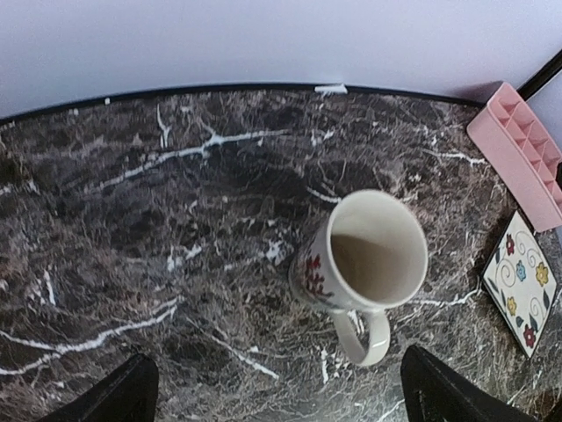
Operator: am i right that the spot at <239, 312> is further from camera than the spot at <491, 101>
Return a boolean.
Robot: False
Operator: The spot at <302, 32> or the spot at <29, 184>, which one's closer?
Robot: The spot at <29, 184>
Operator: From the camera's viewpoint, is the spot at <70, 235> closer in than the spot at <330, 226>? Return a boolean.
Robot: False
